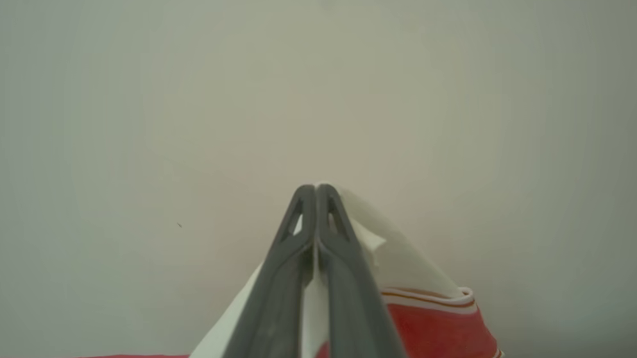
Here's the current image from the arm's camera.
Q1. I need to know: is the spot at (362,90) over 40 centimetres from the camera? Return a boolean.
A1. false

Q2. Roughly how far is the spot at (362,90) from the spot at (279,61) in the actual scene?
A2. about 9.1 centimetres

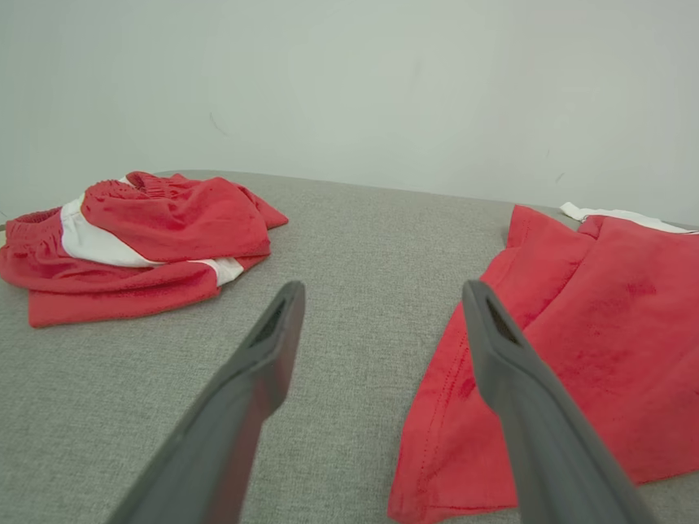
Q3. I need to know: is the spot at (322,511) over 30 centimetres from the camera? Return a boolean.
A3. false

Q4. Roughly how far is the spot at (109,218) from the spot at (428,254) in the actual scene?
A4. about 22.7 centimetres

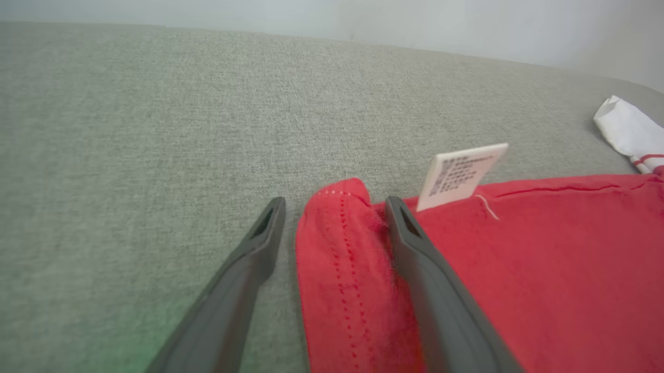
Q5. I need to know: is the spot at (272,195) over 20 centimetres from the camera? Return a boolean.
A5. false

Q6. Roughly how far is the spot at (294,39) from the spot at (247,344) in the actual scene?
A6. about 18.7 centimetres

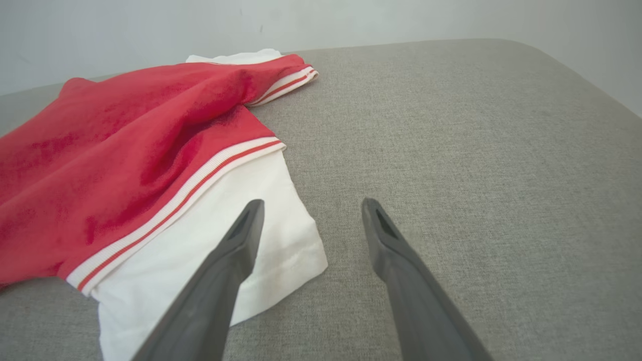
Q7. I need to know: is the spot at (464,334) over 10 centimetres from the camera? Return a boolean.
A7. false

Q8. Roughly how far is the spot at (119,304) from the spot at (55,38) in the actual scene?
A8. about 67.3 centimetres

